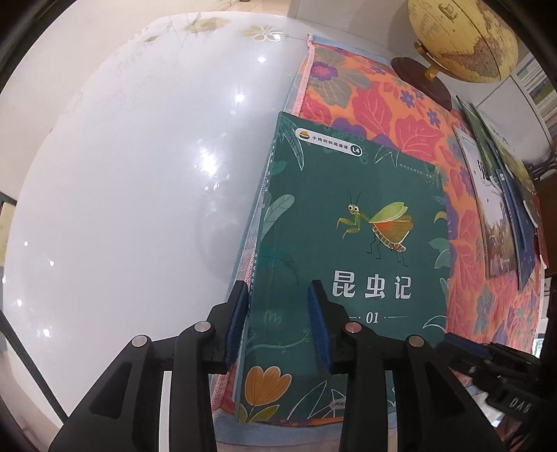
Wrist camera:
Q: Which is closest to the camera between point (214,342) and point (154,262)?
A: point (214,342)
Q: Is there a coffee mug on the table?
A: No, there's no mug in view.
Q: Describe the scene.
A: A dark green book decorated with a mantis and flowers lies on a colourful floral cloth, with a glossy white surface to its left. More books or folders stand at the right, and part of a globe on a wooden base shows at the top. Black gripper fingers reach in from the bottom.
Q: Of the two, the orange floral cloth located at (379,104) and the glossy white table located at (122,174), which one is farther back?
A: the orange floral cloth
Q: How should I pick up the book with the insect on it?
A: Grip it firmly by its edges or spine so that it stays closed as you lift it.
